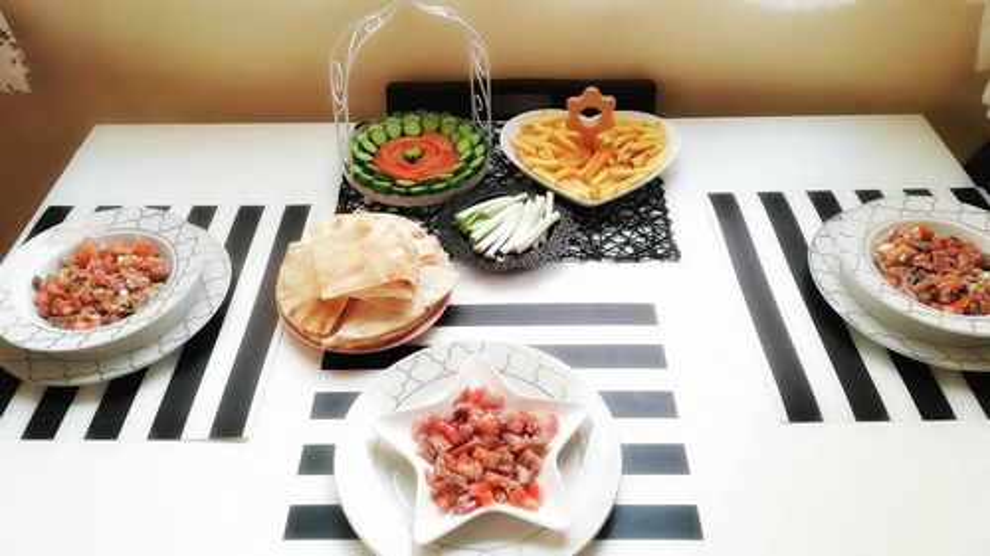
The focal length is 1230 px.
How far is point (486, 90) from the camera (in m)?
1.684
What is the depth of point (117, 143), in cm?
165.1
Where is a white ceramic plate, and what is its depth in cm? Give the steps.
Location: (494, 531)
Edge pixels: (335, 458), (620, 454)
Span in pixels = √((620 - 335)² + (458 - 454)²) = 285 px
True span ≈ 27.7 cm
Distance from the camera = focal length × true span / span in pixels = 1230 × 27.7 / 285 = 119.5 cm
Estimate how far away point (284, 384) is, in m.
1.297
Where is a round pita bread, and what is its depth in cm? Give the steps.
Location: (363, 281)
Edge pixels: (276, 297), (450, 266)
Span in pixels = √((450 - 276)² + (297 - 266)²) = 177 px
True span ≈ 19.3 cm
Distance from the camera = focal length × true span / span in pixels = 1230 × 19.3 / 177 = 134.1 cm
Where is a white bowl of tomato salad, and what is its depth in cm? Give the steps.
Location: (484, 454)
Edge pixels: (387, 444), (559, 452)
Span in pixels = √((559 - 387)² + (452 - 444)²) = 172 px
True span ≈ 16.5 cm
Distance from the camera = focal length × true span / span in pixels = 1230 × 16.5 / 172 = 118.0 cm
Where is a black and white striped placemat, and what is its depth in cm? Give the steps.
Location: (569, 339)
Edge pixels: (307, 434), (676, 406)
Span in pixels = √((676 - 307)² + (434 - 406)²) = 370 px
True span ≈ 38.2 cm
Distance from the camera = focal length × true span / span in pixels = 1230 × 38.2 / 370 = 127.0 cm
